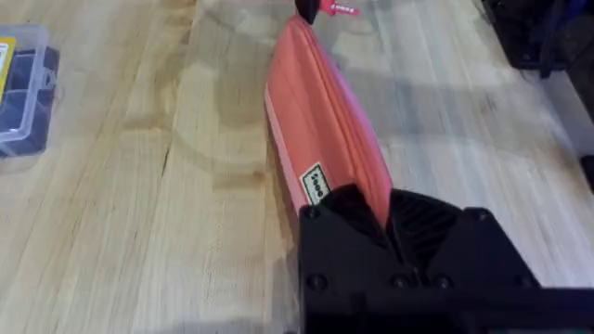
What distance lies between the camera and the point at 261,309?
0.834ft

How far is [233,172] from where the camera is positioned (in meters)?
0.308

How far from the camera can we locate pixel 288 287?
0.866ft

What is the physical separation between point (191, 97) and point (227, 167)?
0.298 ft

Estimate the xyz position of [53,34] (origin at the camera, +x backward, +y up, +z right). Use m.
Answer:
(-0.372, 0.149, -0.265)

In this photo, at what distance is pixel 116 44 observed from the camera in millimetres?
373

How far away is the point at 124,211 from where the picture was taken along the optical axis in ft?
0.925

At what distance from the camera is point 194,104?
13.45 inches

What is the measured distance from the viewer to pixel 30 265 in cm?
25.6

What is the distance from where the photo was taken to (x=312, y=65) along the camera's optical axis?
0.228m

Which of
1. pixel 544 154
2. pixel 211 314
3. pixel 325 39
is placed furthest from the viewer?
pixel 325 39

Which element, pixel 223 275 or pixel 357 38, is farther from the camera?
pixel 357 38

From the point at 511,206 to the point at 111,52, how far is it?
0.435 m

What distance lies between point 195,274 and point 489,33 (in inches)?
17.76

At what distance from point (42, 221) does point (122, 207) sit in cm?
6.1

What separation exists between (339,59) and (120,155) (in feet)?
0.830

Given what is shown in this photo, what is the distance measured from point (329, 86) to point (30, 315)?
0.861ft

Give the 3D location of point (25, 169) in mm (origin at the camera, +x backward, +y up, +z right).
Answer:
(-293, 1, -233)

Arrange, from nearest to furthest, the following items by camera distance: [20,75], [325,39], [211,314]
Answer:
[211,314], [20,75], [325,39]

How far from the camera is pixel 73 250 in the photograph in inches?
10.38

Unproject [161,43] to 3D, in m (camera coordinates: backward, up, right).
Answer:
(-0.380, 0.143, -0.150)

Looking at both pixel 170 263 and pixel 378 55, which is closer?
pixel 170 263

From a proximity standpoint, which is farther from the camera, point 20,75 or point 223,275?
point 20,75
